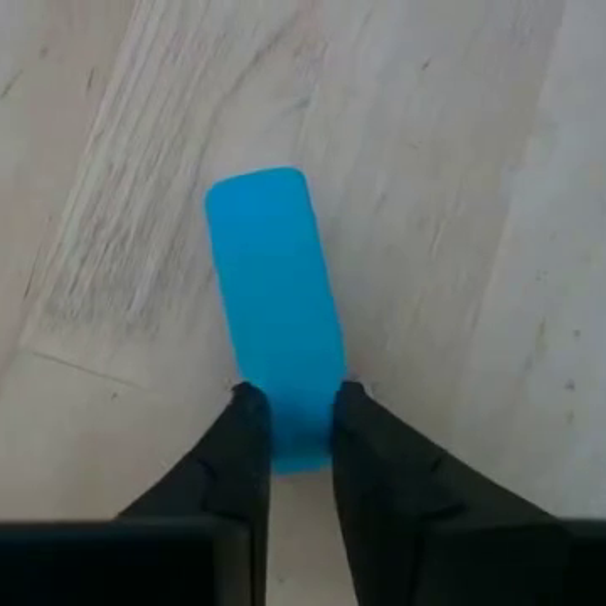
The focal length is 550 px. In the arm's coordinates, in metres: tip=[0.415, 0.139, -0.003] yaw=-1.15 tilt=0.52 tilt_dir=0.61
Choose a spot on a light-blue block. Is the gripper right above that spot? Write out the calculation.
Light-blue block: at (276, 303)
Where the gripper would land: (293, 405)
Offset right in the picture ~ -0.002 m
Offset up in the picture ~ 0.018 m
Picture right, in the arm's axes = (cos(yaw), sin(yaw)) = (cos(-1.15), sin(-1.15)) = (0.408, -0.913)
Picture up, in the arm's axes = (-sin(yaw), cos(yaw)) = (0.913, 0.408)
Move = offset right * picture right + offset up * picture up = -0.002 * (0.408, -0.913) + 0.018 * (0.913, 0.408) = (0.016, 0.009) m
Target = tip + move = (0.415, 0.139) + (0.016, 0.009) = (0.431, 0.148) m
Distance to move = sqrt(0.016**2 + 0.009**2) = 0.018 m
Lined up (within 0.02 m)? 0.018 < 0.02, so yes
